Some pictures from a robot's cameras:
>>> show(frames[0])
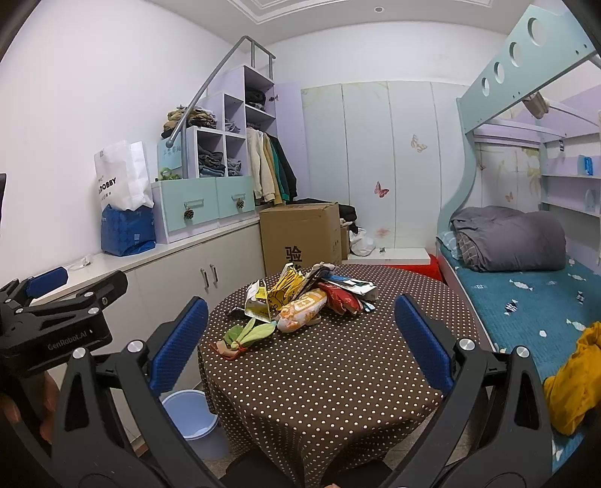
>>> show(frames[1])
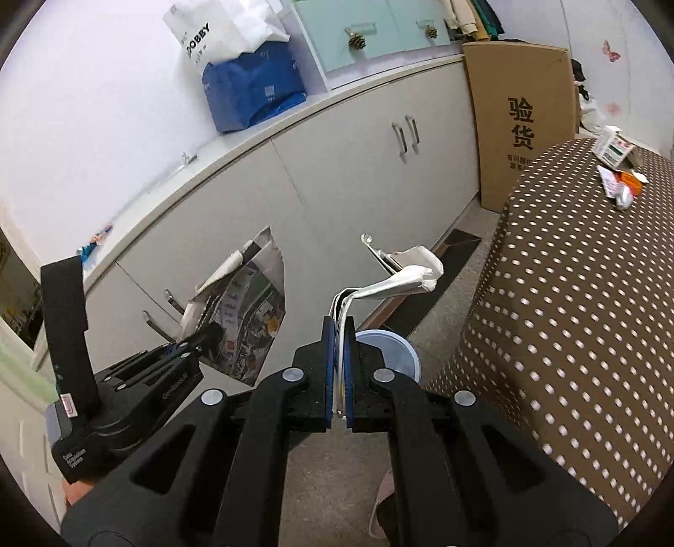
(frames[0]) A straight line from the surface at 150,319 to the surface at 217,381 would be 0.7m long.
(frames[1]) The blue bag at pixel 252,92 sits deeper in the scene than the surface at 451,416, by 0.5m.
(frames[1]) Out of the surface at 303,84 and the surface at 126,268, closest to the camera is the surface at 126,268.
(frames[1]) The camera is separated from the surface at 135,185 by 0.7m.
